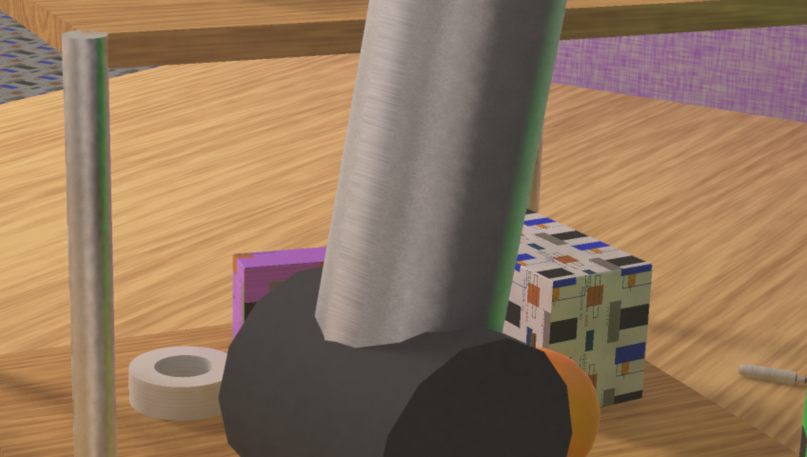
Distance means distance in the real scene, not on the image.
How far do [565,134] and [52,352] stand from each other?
72.0 centimetres

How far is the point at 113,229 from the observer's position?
123.8 cm

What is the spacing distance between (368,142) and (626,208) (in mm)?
880

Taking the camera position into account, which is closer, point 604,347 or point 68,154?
point 68,154

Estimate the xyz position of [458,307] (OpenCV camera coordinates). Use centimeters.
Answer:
(1.6, 2.3, 47.8)

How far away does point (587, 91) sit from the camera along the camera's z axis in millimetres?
1752

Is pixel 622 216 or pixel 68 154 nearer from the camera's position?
pixel 68 154

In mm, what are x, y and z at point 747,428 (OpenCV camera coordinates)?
(185, 108, 890)

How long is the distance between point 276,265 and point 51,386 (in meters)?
0.14

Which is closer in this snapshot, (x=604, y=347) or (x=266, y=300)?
(x=266, y=300)

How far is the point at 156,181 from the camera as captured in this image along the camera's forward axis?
4.492 ft

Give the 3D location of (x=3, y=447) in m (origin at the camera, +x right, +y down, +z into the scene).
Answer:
(-0.202, 0.111, 0.839)

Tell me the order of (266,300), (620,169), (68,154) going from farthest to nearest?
(620,169) → (68,154) → (266,300)

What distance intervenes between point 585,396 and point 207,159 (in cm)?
70.5

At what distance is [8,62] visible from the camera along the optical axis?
18.451ft

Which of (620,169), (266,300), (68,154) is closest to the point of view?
(266,300)

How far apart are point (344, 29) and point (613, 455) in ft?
1.00

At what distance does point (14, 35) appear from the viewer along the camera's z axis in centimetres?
607.8

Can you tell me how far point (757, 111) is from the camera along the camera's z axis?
1.67 metres

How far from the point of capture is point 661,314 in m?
1.10

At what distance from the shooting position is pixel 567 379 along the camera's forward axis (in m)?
0.80

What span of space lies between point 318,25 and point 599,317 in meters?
0.30

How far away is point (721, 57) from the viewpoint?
1.68 m
